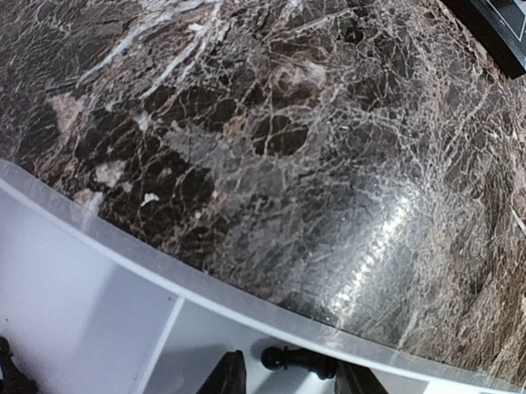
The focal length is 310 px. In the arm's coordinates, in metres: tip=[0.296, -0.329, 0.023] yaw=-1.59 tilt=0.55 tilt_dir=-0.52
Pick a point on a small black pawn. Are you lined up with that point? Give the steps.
Small black pawn: at (275, 359)
Going straight down, the gripper lands at: (289, 362)
Gap right in the image ≈ -0.004 m
Gap up in the image ≈ 0.001 m
Image right, in the arm's axes = (cos(yaw), sin(yaw)) = (cos(-1.59), sin(-1.59)) = (-0.019, -1.000)
Image up, in the arm's axes = (-sin(yaw), cos(yaw)) = (1.000, -0.019)
Move = gap right * image right + gap up * image up = -0.004 * (-0.019, -1.000) + 0.001 * (1.000, -0.019) = (0.001, 0.004) m
New position = tip + move = (0.296, -0.329) + (0.001, 0.004) = (0.297, -0.325) m
Distance to move = sqrt(0.001^2 + 0.004^2) = 0.004 m
Lined up (within 0.02 m)? 0.004 < 0.02, so yes
